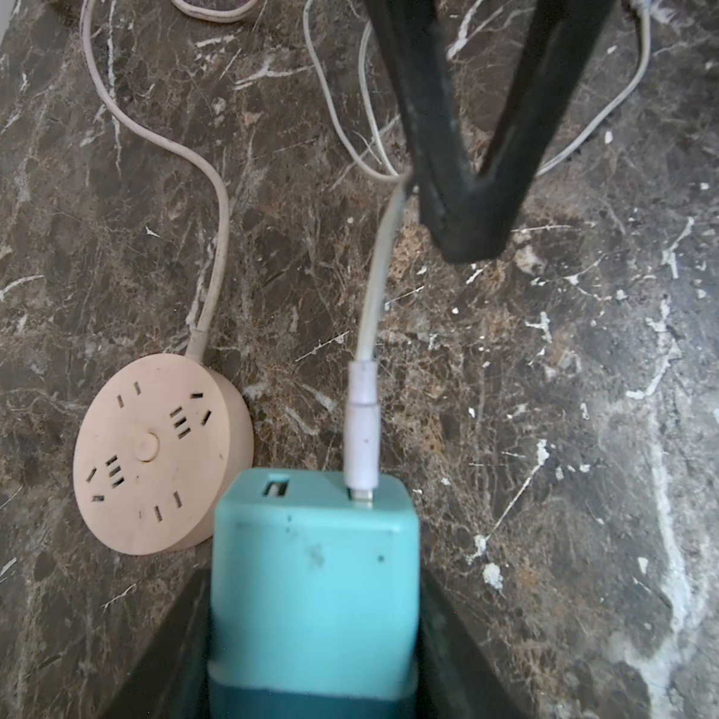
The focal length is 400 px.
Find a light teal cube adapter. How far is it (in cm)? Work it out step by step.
Location: (316, 558)
Edges: (211, 591), (418, 597)
Span in the image = √((418 - 211)² + (597 - 591)²) = 207 px
Actual span ≈ 3.9 cm
Distance from the camera = focal length · actual span / span in the image = 400 · 3.9 / 207 = 7.5 cm
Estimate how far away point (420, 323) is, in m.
0.22
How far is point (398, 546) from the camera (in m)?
0.07
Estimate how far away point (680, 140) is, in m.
0.20
